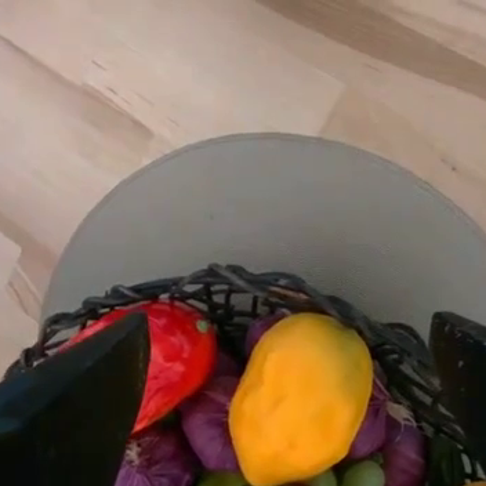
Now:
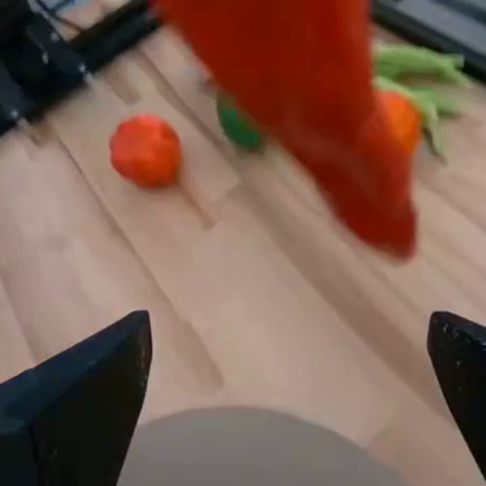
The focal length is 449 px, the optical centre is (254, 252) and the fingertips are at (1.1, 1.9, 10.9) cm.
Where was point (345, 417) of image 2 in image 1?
[291, 113]
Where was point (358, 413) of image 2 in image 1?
[300, 103]
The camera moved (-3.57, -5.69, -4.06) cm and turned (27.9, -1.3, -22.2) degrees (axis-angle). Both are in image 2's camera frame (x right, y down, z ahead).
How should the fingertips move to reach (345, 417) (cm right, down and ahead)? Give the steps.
Match in image 1: (291, 113)
Lens distortion: small
Without the rotation = (291, 113) rotated by (-27.9, 1.3, 22.2) degrees = (307, 357)
Parallax in y = 357 − 417 = -60 px
Pixels from centre = 357 − 252 = 105 px
Depth = (focal length × move down − pixels from centre × move ahead) / parallax = (449 × (-5.69) − 105 × (-4.06)) / (-60) = (-2554.81 − (-426.3)) / (-60) = -2128.51 / (-60) = 35.5 cm
Right of the camera = (x − centre x) × depth / focal length = (345 − 254) × 35.5 / 449 = 7.2 cm
Down from the camera = (y − centre y) × depth / focal length = (417 − 252) × 35.5 / 449 = 13.0 cm
From the fingertips = (right, down, depth) − fingertips = (7.2, 13.0, 35.5) − (1.1, 1.9, 10.9) = (6.1, 11.1, 24.6) cm
Between the fingers? no
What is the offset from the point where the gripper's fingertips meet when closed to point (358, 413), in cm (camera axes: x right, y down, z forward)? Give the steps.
Match in image 1: (300, 103)
Lens distortion: small
Without the rotation = (300, 103) rotated by (-27.9, 1.3, 22.2) degrees = (319, 352)
Parallax in y = 352 − 413 = -61 px
Pixels from centre = 352 − 252 = 100 px
Depth = (focal length × move down − pixels from centre × move ahead) / parallax = (449 × (-5.69) − 100 × (-4.06)) / (-61) = (-2554.81 − (-406)) / (-61) = -2148.81 / (-61) = 35.2 cm
Right of the camera = (x − centre x) × depth / focal length = (358 − 254) × 35.2 / 449 = 8.2 cm
Down from the camera = (y − centre y) × depth / focal length = (413 − 252) × 35.2 / 449 = 12.6 cm
From the fingertips = (right, down, depth) − fingertips = (8.2, 12.6, 35.2) − (1.1, 1.9, 10.9) = (7.1, 10.7, 24.3) cm
Between the fingers? no
